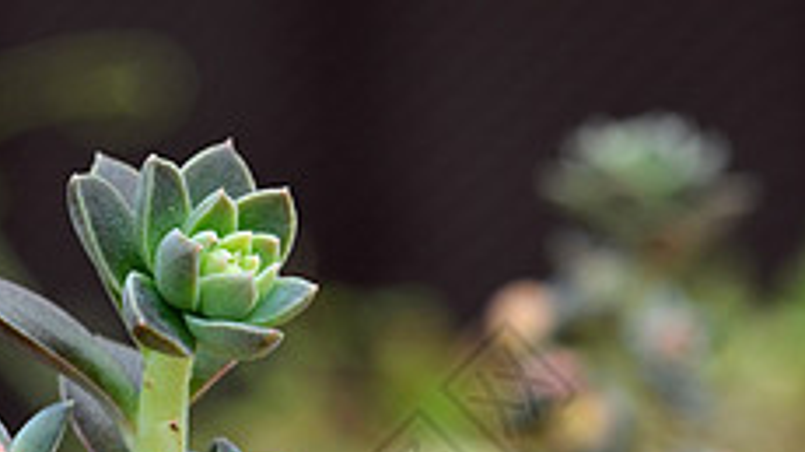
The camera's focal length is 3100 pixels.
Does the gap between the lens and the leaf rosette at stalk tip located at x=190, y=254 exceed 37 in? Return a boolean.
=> false
